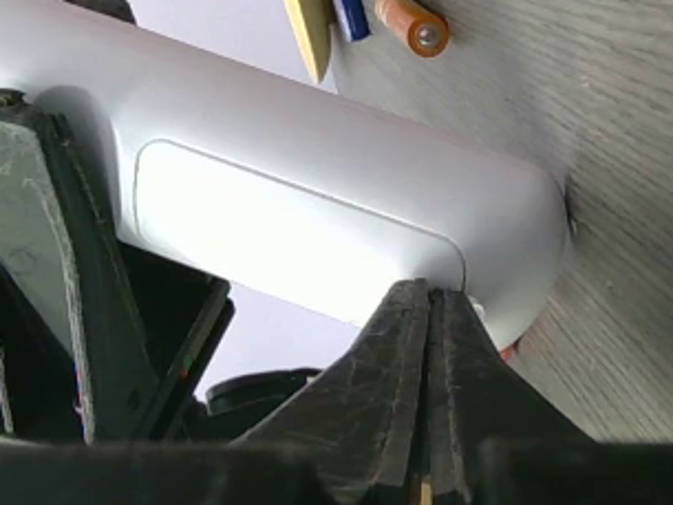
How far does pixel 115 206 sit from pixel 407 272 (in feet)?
0.182

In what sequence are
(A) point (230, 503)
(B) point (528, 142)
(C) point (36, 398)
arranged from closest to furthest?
(A) point (230, 503) → (B) point (528, 142) → (C) point (36, 398)

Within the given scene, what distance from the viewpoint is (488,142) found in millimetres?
195

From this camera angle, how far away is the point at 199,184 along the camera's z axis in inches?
5.90

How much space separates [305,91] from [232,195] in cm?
2.2

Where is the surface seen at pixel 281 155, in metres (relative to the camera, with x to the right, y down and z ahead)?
(-0.009, -0.016, 0.144)

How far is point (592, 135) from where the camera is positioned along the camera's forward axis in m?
0.125

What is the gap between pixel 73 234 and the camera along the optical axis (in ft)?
0.521

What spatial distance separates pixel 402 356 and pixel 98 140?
0.074 meters

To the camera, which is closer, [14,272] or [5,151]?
[5,151]

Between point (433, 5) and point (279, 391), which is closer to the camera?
point (433, 5)

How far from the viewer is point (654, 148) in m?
0.104

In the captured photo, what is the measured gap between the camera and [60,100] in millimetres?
152

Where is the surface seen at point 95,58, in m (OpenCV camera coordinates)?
(-0.041, -0.033, 0.151)

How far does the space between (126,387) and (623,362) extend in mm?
101

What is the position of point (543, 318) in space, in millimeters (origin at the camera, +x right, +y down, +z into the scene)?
(48, 15, 198)

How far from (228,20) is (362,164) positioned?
55.2cm

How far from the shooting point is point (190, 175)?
0.491 ft

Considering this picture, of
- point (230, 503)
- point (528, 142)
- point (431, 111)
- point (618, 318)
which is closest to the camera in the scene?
point (230, 503)

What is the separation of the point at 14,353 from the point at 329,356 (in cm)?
62.1

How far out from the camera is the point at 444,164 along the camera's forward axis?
0.472ft

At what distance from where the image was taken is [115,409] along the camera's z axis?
184 mm
